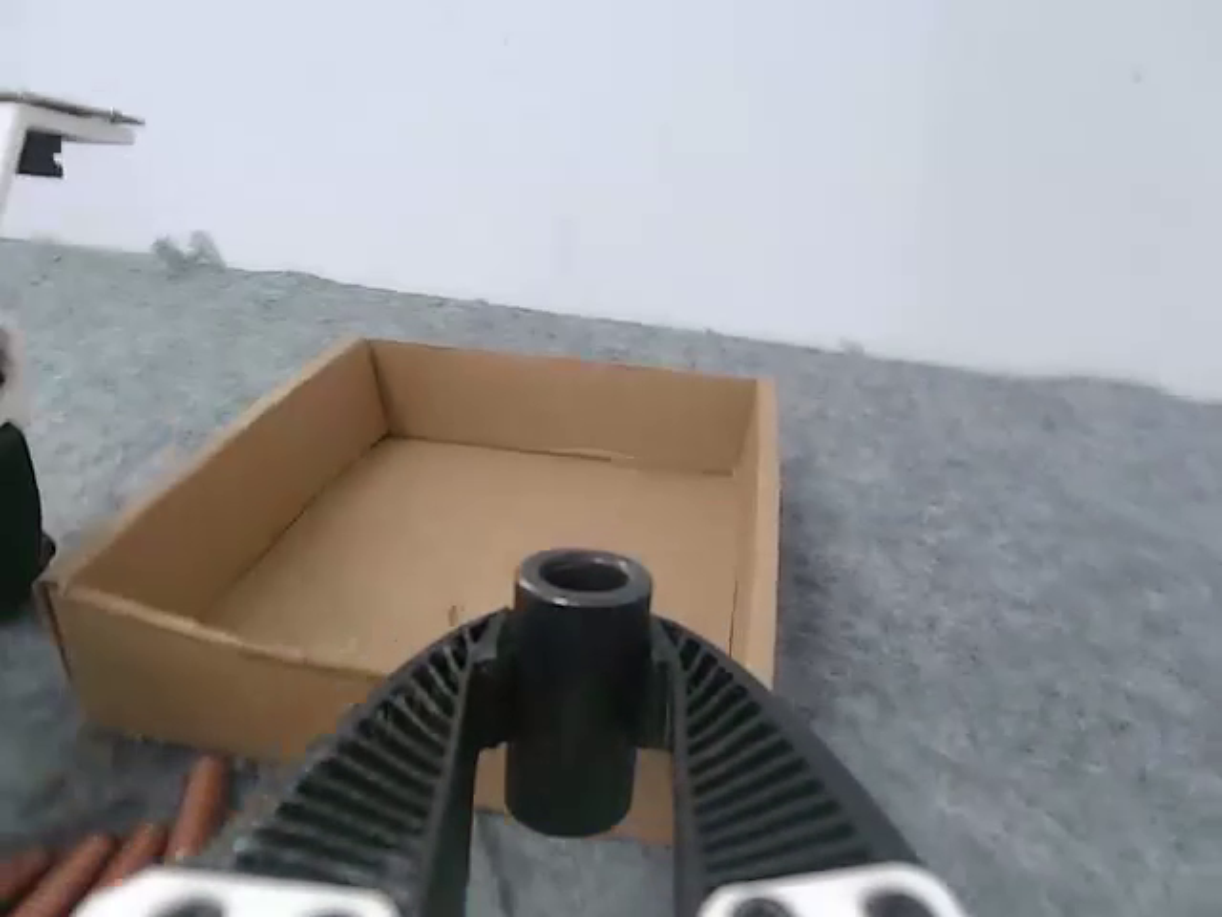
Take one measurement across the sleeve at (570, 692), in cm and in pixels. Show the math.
Actual size ≈ 1.9 cm
Endpoints: (508, 692), (648, 692)
Size in pixels = 648 − 508 = 140 px
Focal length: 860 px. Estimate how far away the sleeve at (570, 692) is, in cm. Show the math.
Distance = focal length × actual size ÷ size in pixels = 860 × 1.9 ÷ 140 = 11.7 cm
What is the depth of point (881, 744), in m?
0.213
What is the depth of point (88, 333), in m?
0.404
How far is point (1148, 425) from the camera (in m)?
0.363
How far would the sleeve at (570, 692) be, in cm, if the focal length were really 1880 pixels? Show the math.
Distance = focal length × actual size ÷ size in pixels = 1880 × 1.9 ÷ 140 = 25.5 cm
